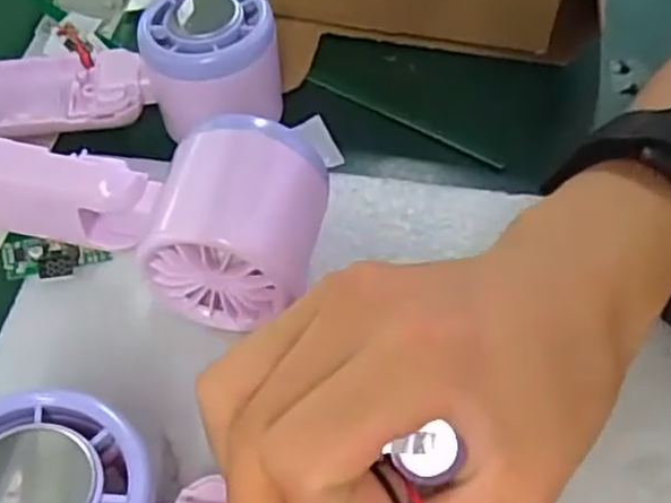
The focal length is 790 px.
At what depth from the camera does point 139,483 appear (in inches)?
7.50

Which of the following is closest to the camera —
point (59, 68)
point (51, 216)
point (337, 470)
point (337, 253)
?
point (337, 470)

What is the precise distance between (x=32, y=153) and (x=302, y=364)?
13.1cm

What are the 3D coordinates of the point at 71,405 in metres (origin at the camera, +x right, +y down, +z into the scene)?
(-0.068, 0.040, 0.201)

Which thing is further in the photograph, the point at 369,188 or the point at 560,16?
the point at 560,16

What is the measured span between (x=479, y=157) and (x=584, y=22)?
87mm

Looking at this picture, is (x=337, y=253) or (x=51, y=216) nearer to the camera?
(x=51, y=216)

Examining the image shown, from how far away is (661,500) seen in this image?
244 mm

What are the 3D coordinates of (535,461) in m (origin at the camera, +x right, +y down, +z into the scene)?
(0.047, 0.050, 0.193)

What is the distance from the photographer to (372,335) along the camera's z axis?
0.178 meters

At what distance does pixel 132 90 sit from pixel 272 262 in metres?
0.132

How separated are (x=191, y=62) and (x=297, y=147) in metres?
0.071

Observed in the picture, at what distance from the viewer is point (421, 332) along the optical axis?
6.90 inches

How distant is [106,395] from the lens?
0.263m

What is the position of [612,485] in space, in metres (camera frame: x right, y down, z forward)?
(0.084, 0.071, 0.248)

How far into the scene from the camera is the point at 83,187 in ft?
0.846

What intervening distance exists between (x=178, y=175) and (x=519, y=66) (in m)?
0.208

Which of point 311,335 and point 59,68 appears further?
point 59,68

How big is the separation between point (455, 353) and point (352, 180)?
156 millimetres

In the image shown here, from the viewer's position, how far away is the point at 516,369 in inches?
7.29

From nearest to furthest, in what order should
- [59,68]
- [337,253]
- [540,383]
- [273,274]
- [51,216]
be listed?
1. [540,383]
2. [273,274]
3. [51,216]
4. [337,253]
5. [59,68]

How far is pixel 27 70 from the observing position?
1.156 feet

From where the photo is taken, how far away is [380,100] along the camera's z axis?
37.5cm
